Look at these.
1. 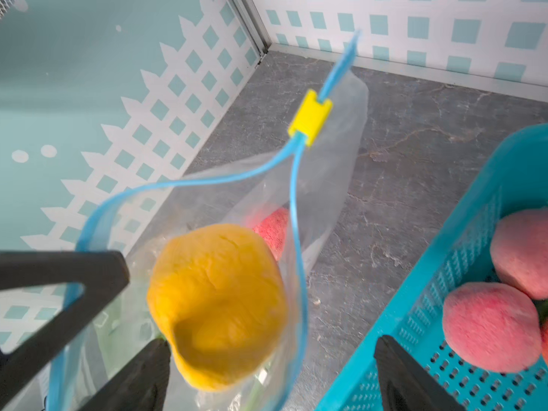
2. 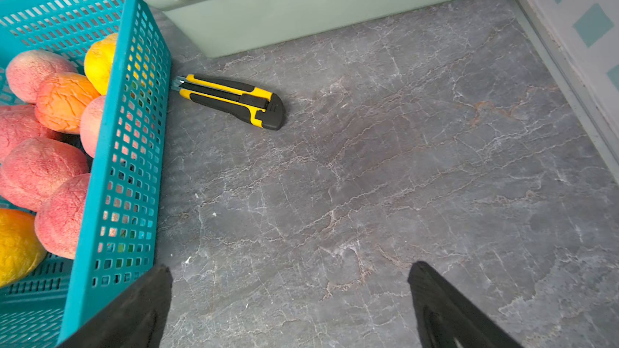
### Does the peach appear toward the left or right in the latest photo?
left

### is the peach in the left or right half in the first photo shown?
right

